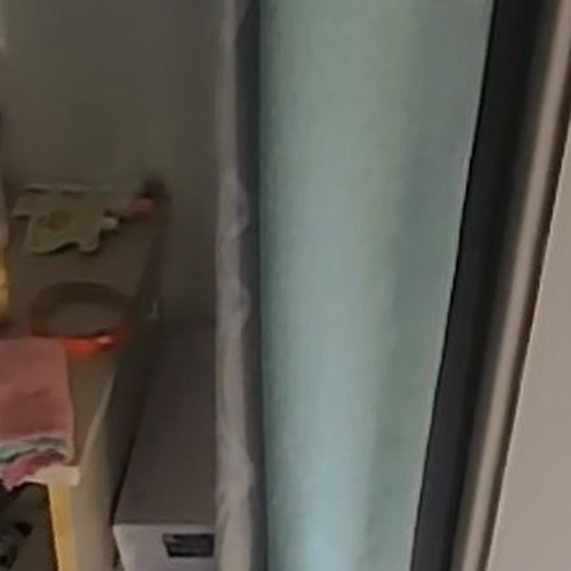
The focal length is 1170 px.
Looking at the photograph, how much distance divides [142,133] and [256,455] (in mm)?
532

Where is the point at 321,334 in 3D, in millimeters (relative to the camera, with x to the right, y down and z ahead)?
(22, 30, 705)

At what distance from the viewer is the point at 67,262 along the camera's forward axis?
3.815 feet

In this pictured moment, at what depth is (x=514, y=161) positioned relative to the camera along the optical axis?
1.969ft

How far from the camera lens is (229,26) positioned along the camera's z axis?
0.637 meters

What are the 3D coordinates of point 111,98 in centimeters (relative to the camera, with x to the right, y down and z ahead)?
(-18.1, -19.4, 121.9)

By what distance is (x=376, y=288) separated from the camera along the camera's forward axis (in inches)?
27.05

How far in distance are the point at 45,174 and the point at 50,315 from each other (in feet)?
0.761

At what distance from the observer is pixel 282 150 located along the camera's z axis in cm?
63.8

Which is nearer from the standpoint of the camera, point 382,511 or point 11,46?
point 382,511

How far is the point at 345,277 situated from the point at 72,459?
0.360 meters

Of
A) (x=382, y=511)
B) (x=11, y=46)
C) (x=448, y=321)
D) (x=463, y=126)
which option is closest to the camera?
(x=463, y=126)

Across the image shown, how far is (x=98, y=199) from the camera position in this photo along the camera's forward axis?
120.1 cm

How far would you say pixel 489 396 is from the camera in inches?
26.63

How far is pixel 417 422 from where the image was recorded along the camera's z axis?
735mm

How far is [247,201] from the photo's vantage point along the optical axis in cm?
68.9

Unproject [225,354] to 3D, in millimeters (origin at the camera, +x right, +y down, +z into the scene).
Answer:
(-39, 45, 762)

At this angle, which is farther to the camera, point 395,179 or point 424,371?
point 424,371

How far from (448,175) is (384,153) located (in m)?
0.037

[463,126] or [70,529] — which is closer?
[463,126]

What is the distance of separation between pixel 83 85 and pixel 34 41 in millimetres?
66

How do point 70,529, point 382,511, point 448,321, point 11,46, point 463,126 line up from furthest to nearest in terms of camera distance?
point 11,46
point 70,529
point 382,511
point 448,321
point 463,126

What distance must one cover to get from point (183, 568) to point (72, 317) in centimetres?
27.5
